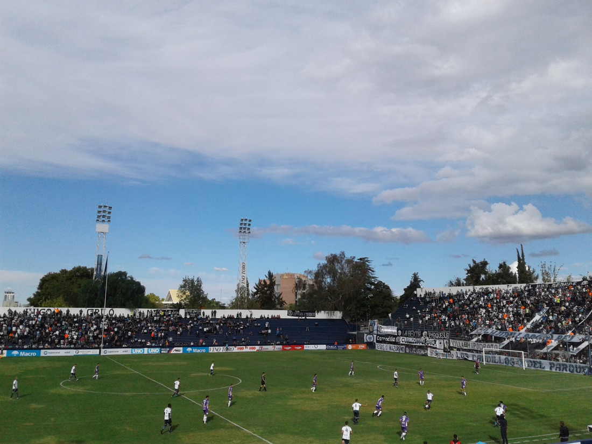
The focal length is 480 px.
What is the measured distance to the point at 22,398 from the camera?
116ft

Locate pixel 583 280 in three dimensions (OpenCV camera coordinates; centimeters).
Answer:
(4410, 901, 7356)

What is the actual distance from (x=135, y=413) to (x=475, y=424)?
70.8 ft

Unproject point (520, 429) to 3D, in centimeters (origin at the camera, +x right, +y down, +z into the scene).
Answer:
(1333, 1230, 2842)

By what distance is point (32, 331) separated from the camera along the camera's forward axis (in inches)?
2724

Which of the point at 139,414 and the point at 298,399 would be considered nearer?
the point at 139,414

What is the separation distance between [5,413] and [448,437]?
89.2 feet

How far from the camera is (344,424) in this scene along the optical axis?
28.9 meters

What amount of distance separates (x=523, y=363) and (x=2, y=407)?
173 ft

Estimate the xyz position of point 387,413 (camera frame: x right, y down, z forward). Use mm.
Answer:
(6166, 12951, 32375)

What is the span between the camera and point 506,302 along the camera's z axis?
251 ft

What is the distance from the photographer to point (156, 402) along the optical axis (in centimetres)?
3512

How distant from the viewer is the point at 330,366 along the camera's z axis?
193ft

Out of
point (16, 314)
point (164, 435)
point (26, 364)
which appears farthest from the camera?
point (16, 314)

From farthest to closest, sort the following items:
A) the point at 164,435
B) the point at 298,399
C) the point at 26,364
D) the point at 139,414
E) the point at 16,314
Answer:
the point at 16,314 → the point at 26,364 → the point at 298,399 → the point at 139,414 → the point at 164,435

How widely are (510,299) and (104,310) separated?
6519cm

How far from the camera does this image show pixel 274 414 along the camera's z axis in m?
31.7

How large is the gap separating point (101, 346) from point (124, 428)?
45941 mm

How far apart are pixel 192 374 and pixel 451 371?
28.6m

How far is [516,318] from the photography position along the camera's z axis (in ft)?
229

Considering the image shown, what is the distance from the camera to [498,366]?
58.8 meters

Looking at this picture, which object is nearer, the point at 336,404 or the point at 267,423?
the point at 267,423
